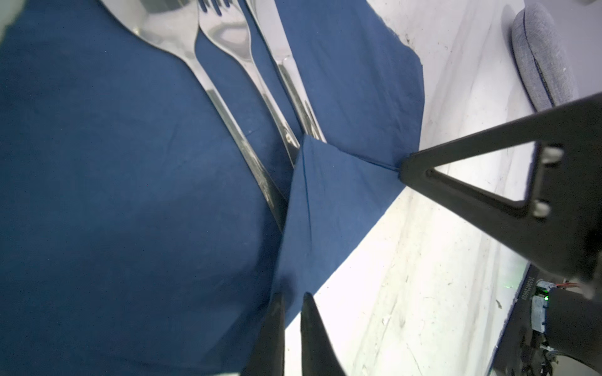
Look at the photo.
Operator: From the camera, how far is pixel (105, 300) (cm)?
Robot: Roughly 7.4 centimeters.
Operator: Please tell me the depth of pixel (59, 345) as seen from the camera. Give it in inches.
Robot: Roughly 2.7 inches.
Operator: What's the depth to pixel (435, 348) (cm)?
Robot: Roughly 16.7 centimeters.
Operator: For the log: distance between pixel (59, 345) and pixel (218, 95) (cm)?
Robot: Roughly 9.9 centimeters.
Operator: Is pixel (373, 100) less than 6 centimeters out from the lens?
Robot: No.
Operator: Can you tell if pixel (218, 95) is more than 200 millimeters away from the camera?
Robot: No.
